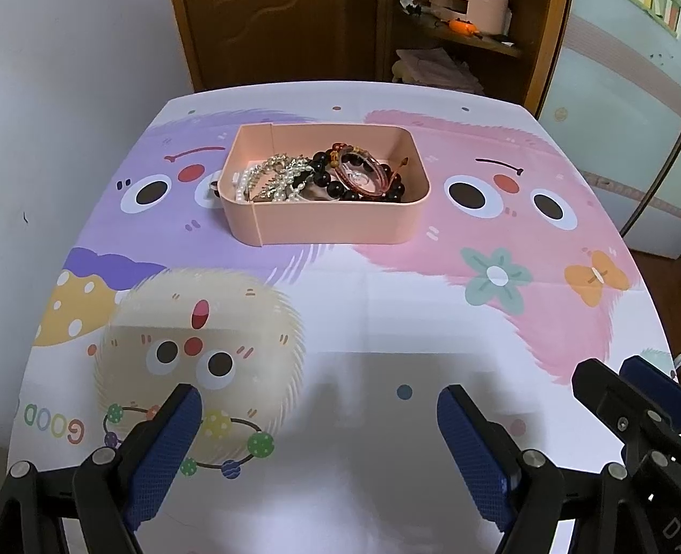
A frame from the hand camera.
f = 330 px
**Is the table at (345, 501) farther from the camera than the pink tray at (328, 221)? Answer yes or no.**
no

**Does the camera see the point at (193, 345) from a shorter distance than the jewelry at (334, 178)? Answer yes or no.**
yes

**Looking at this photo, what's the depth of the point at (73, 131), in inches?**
Close to 24.2 inches.

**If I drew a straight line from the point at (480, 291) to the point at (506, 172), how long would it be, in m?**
0.202 meters

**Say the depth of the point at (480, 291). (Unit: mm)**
Its depth is about 260 millimeters.

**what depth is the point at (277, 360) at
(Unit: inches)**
Looks like 8.7 inches.

